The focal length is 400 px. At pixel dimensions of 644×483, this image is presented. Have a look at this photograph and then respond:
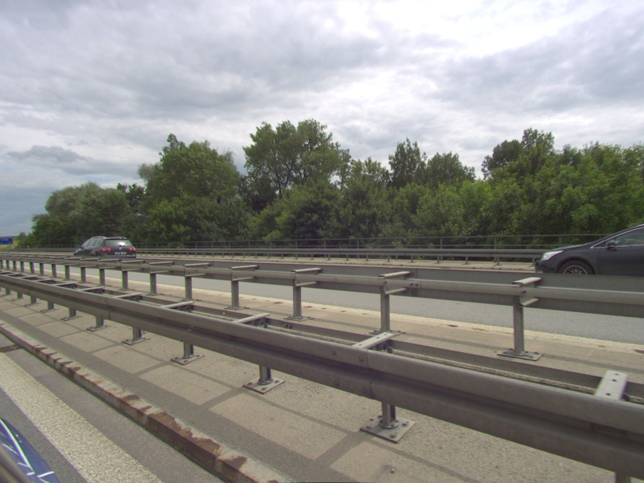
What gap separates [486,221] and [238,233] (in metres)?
40.9

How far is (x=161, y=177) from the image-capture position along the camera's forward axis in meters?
62.7

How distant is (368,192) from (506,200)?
1144 cm

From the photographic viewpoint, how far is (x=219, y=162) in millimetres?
66589

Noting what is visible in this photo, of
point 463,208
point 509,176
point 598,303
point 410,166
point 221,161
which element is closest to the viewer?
point 598,303

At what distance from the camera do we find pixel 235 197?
68.8 meters

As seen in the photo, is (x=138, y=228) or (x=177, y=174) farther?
(x=138, y=228)

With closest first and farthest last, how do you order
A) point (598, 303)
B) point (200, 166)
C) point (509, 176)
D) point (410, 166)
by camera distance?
point (598, 303), point (509, 176), point (410, 166), point (200, 166)

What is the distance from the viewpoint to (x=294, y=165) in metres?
75.3

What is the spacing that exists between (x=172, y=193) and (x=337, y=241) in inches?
1561

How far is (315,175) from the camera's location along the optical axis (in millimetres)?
69879

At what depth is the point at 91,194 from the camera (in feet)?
249

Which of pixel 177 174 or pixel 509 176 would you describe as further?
pixel 177 174

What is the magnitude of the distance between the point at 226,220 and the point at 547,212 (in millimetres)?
48435

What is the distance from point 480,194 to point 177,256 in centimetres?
2888

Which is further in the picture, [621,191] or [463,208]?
[463,208]

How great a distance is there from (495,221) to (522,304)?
88.9 feet

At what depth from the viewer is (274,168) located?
235ft

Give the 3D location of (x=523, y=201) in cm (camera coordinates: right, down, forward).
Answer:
(1371, -265, 2701)

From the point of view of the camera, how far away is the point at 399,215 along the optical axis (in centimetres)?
3579

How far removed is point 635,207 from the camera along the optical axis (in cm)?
2285

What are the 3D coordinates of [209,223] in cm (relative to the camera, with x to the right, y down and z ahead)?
(-1595, -254, 5759)

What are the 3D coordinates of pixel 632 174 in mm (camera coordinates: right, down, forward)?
(17700, -3707, 22426)
